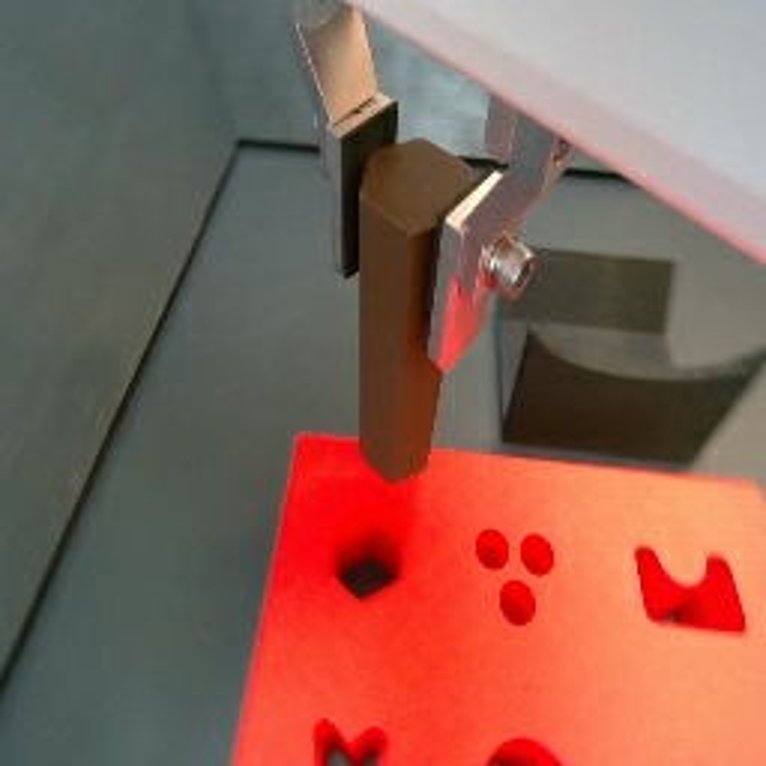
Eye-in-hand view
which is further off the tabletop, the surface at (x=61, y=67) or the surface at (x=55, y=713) the surface at (x=61, y=67)
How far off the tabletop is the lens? 250 millimeters
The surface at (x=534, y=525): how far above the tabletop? 49 millimeters
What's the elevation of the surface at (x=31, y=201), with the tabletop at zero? 99 millimeters
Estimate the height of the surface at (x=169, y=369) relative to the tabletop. 0 millimeters
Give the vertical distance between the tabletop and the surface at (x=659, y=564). 47 millimeters
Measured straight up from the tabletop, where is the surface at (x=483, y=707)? 49 millimeters
